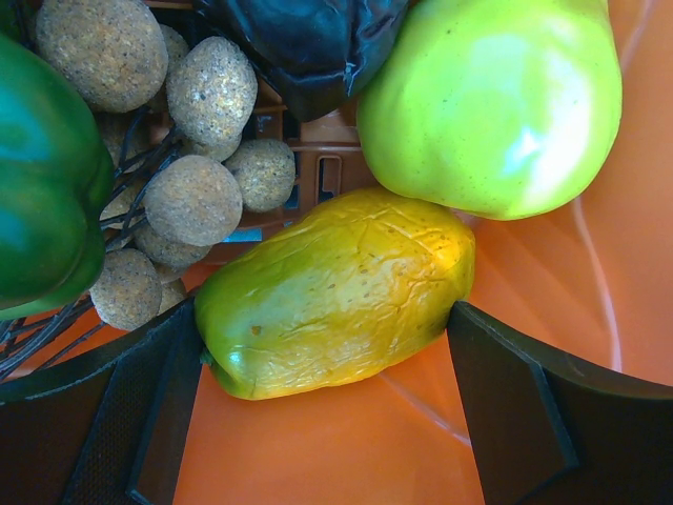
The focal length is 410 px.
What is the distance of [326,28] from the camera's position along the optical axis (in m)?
0.094

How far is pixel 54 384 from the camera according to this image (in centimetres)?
7.1

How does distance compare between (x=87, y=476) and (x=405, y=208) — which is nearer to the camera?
(x=87, y=476)

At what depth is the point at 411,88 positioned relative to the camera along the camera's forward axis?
0.105m

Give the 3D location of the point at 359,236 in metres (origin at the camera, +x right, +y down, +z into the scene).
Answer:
(0.006, -0.005, 0.120)

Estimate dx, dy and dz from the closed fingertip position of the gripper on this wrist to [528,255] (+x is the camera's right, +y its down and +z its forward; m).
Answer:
(0.075, -0.018, 0.004)

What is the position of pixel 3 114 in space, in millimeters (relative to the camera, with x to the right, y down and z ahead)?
(-60, -25, 73)

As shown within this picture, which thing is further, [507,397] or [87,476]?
[507,397]

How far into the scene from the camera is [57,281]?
0.081 meters

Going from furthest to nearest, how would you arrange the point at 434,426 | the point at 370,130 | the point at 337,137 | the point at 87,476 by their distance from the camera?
the point at 337,137 > the point at 434,426 > the point at 370,130 > the point at 87,476

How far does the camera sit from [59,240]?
0.079 metres

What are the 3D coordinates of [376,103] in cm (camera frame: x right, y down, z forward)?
(1.1, -4.1, 11.1)

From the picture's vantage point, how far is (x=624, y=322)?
0.403 ft

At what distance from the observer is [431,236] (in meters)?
0.125

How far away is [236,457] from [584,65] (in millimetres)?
143

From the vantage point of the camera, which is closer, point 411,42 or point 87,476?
point 87,476

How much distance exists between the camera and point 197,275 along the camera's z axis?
0.168 meters

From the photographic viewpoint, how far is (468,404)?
123mm

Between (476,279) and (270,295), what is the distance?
0.297 ft

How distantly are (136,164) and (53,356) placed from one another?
0.078m

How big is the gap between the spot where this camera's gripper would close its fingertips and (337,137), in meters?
0.064

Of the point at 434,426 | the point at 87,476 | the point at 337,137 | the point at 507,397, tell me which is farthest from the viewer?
the point at 337,137

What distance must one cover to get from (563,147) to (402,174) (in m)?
0.041

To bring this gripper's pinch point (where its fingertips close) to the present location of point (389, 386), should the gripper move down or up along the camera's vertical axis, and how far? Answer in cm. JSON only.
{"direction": "down", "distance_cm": 2.9}

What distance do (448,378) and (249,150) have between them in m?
0.103

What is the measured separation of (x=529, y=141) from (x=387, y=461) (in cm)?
10.2

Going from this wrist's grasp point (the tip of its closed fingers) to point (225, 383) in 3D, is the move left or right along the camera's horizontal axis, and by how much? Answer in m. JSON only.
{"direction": "left", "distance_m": 0.030}
